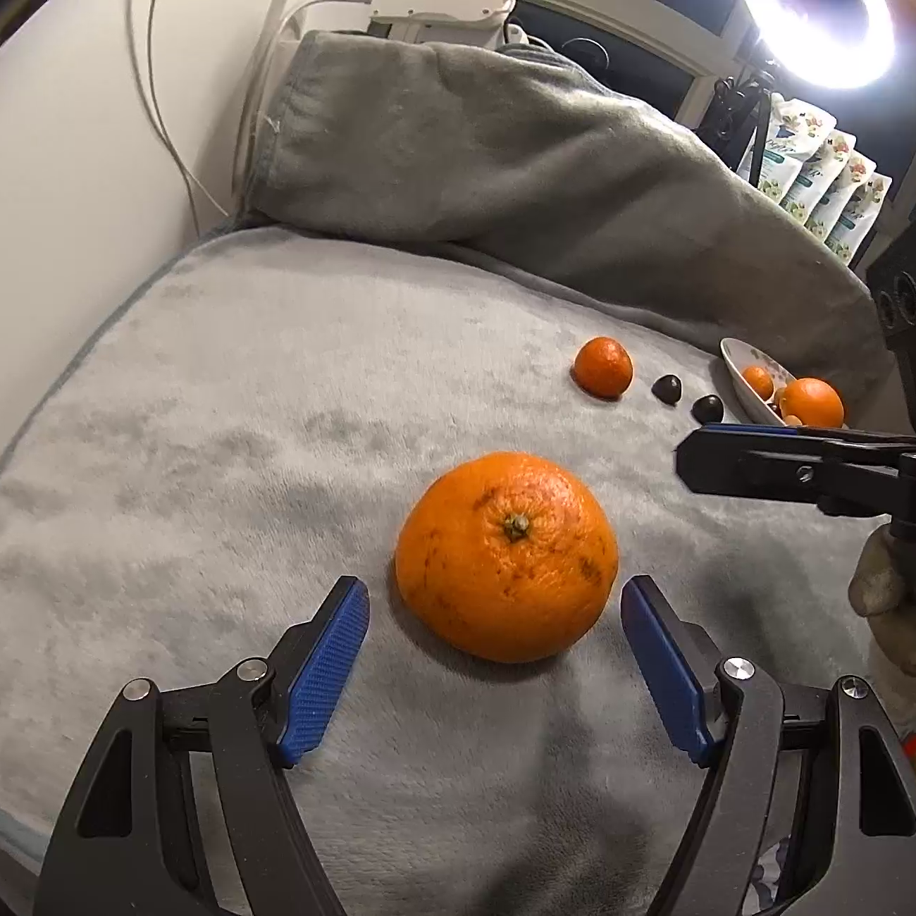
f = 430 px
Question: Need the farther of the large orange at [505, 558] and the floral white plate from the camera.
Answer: the floral white plate

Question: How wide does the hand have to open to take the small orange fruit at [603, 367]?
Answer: 1.5in

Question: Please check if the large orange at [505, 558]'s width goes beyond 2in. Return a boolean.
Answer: true

